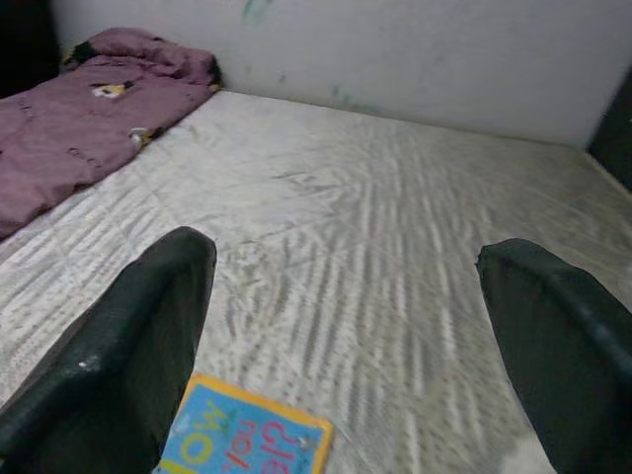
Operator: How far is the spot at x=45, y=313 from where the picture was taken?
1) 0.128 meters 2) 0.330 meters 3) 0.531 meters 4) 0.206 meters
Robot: 3)
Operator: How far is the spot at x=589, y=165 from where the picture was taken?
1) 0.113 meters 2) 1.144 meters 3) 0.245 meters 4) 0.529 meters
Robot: 2)
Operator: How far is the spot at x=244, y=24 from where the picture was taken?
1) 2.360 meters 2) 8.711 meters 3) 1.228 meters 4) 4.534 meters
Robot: 3)
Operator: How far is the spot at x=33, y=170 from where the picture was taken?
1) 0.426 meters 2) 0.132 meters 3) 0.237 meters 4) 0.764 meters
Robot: 4)
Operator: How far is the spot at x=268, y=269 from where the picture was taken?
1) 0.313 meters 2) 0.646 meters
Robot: 2)
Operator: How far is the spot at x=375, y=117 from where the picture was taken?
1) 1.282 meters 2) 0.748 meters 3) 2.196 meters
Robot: 1)
